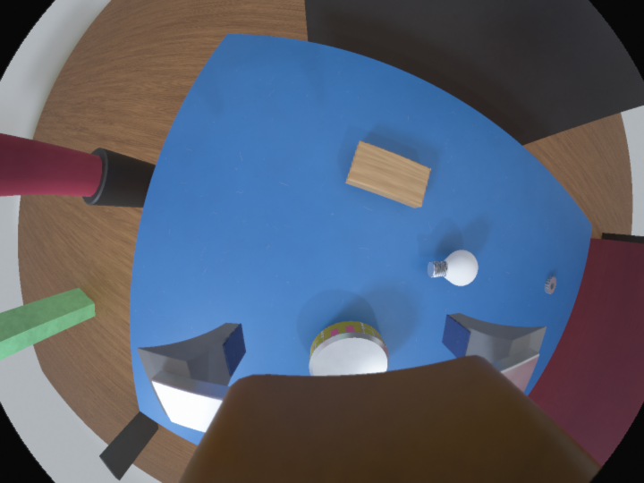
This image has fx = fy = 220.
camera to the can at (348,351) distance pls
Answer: 7.8 inches
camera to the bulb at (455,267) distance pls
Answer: 7.7 inches
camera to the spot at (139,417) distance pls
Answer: 34.2 inches
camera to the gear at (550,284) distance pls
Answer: 8.7 inches
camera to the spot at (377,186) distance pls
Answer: 7.9 inches
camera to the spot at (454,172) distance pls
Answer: 8.6 inches
